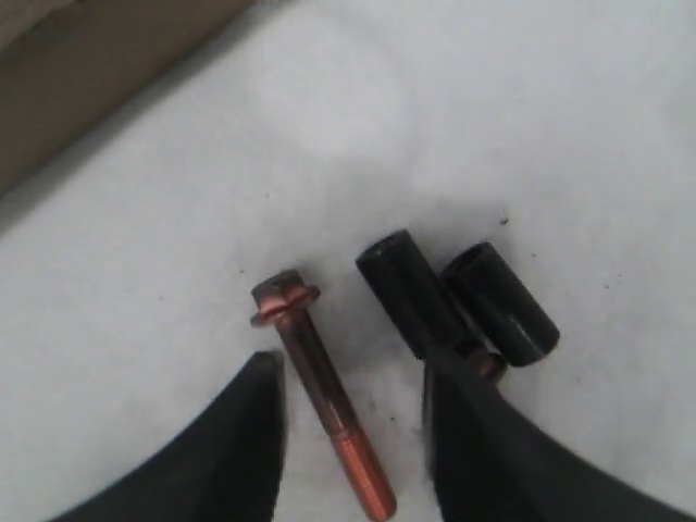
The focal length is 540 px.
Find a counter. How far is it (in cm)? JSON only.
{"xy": [164, 283], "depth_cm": 15.0}
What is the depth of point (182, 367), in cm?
14.9
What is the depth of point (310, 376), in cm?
14.8
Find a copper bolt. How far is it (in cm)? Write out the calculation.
Location: (327, 404)
Endpoints: (268, 279), (386, 476)
Apparent span = sqrt((386 - 268)^2 + (476 - 279)^2) = 230 px
True span: about 6.7 cm
Distance = focal length * true span / apparent span = 540 * 6.7 / 230 = 15.7 cm
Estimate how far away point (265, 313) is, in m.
0.146
